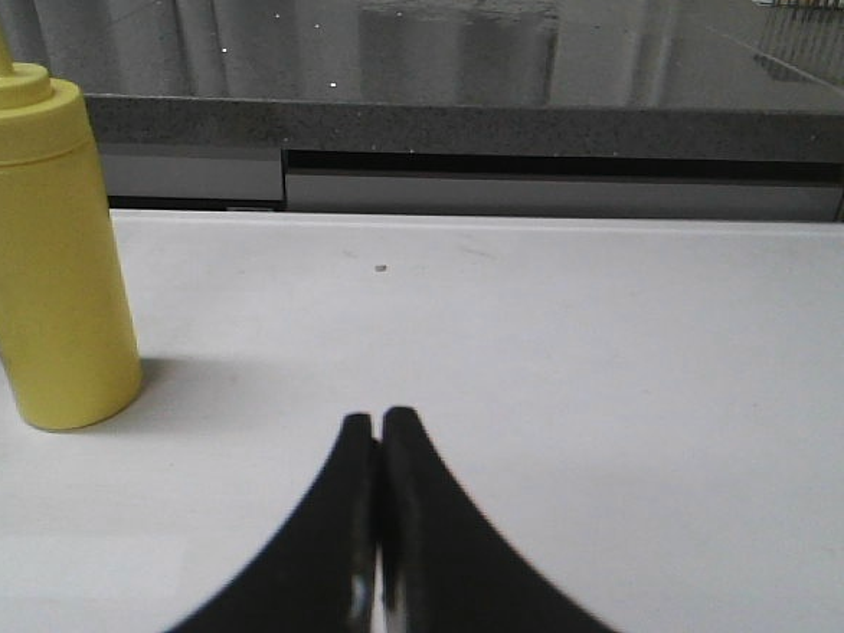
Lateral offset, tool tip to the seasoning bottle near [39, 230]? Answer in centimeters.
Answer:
Left 14.9 centimetres
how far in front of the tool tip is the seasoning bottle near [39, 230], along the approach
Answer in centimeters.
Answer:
19.2 centimetres
